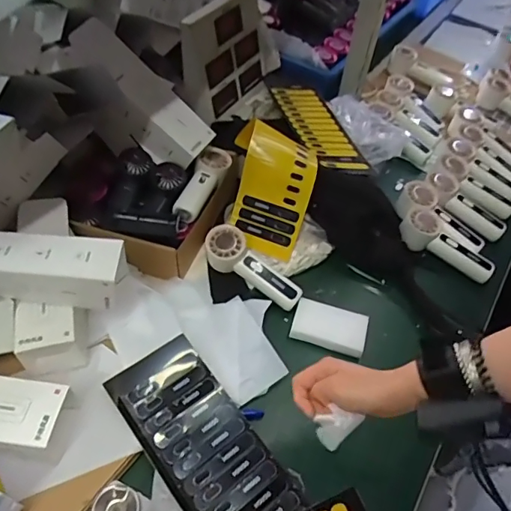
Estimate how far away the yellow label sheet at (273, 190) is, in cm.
71.5
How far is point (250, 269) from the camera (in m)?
0.658
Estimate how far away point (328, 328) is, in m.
0.645
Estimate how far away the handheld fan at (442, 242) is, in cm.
74.8
